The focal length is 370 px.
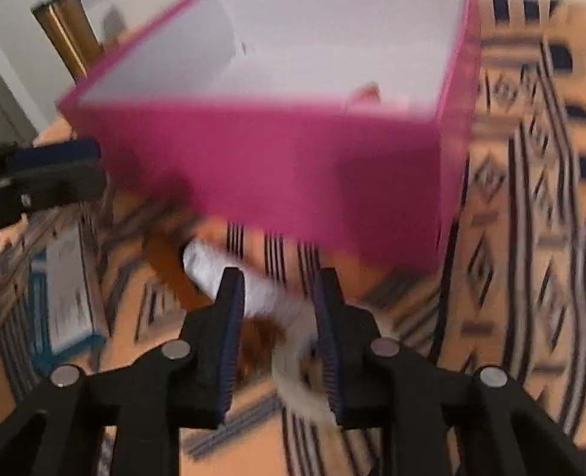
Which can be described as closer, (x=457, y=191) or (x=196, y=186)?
(x=457, y=191)

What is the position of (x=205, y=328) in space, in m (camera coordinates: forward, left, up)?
(0.090, 0.022, -0.024)

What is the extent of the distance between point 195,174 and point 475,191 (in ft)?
0.566

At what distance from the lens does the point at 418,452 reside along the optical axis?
0.179 ft

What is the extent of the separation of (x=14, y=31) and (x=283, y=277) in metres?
1.259

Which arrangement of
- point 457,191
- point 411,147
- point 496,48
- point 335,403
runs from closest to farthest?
point 335,403 → point 411,147 → point 457,191 → point 496,48

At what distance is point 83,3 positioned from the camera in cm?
54.1

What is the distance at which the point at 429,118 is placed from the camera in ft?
0.339

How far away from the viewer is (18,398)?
0.194m

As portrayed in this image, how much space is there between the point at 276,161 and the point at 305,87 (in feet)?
0.633

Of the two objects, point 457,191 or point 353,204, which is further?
point 457,191

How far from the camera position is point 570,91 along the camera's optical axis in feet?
0.739

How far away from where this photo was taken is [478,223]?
192 millimetres

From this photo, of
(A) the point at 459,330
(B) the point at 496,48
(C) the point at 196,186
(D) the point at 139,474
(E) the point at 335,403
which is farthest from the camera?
(B) the point at 496,48

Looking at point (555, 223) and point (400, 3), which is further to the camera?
point (400, 3)

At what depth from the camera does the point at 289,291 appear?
20.2 centimetres

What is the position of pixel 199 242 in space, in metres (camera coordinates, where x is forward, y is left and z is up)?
(0.215, 0.056, -0.003)

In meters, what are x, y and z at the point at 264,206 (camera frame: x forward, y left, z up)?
(0.204, 0.016, 0.018)

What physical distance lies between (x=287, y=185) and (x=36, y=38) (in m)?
1.086

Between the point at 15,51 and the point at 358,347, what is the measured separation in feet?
4.784

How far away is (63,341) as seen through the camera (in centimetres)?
19.9

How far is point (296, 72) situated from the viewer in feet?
1.127

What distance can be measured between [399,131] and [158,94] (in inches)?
11.71
